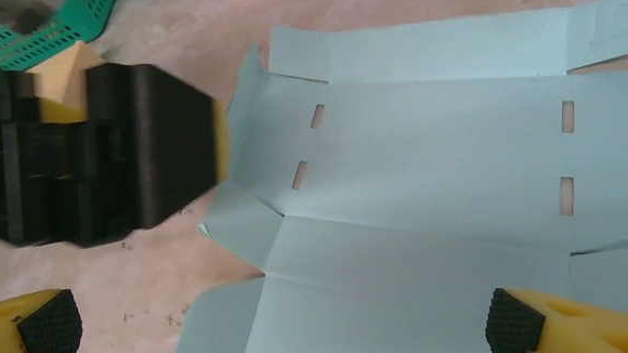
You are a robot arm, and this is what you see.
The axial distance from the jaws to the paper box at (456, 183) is 12.6 centimetres.
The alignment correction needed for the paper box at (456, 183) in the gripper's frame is 9.3 centimetres to the right and 4.2 centimetres down.
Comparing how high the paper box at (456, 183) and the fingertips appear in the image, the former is higher.
